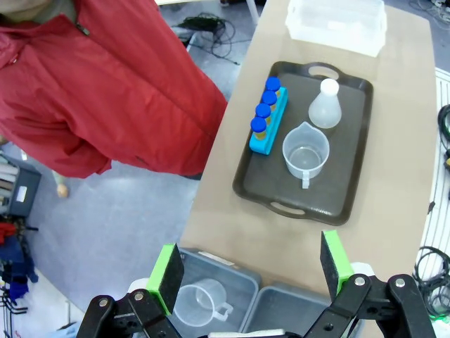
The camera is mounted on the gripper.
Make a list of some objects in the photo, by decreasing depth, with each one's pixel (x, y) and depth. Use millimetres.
- dark gray storage box: [25, 186]; 2025 mm
- black cable: [223, 31]; 1889 mm
- clear plastic container: [360, 26]; 644 mm
- dark brown tray: [266, 180]; 623 mm
- black cable: [443, 120]; 614 mm
- clear plastic measuring cup: [306, 148]; 603 mm
- blue tube rack: [264, 146]; 590 mm
- gray plastic bin: [241, 285]; 577 mm
- clear plastic measuring cup: [197, 303]; 572 mm
- clear plastic container: [273, 84]; 549 mm
- white plastic flask: [325, 111]; 548 mm
- clear plastic container: [270, 98]; 544 mm
- gray plastic bin: [280, 305]; 543 mm
- clear plastic container: [263, 110]; 543 mm
- clear plastic container: [258, 124]; 539 mm

